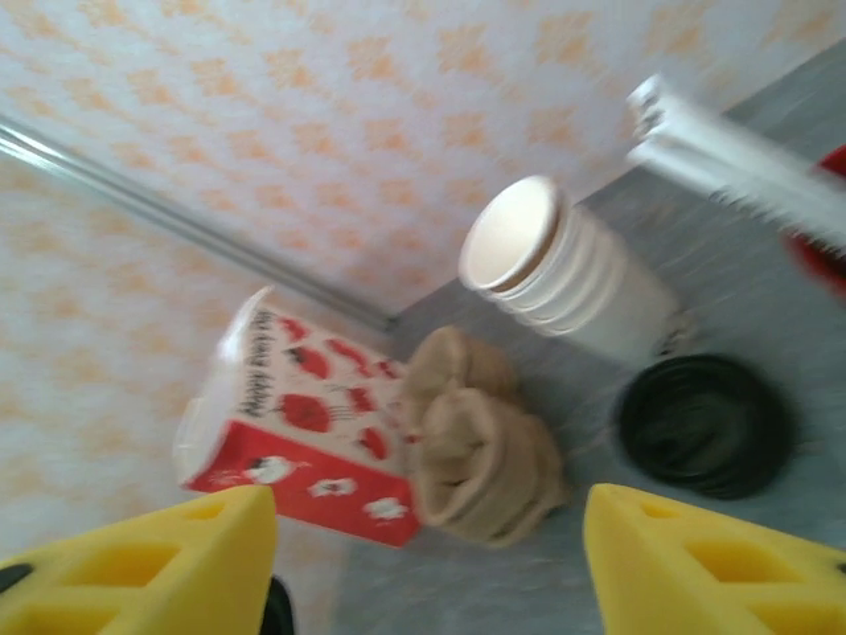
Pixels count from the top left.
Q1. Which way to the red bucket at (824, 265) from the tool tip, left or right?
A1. right

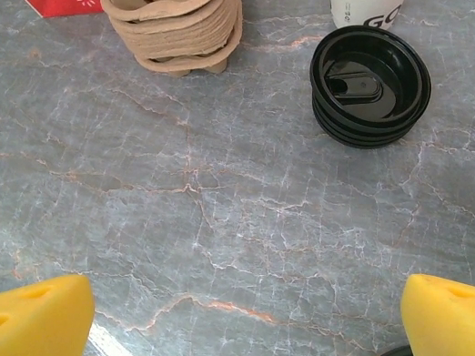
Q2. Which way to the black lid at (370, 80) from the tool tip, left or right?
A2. right

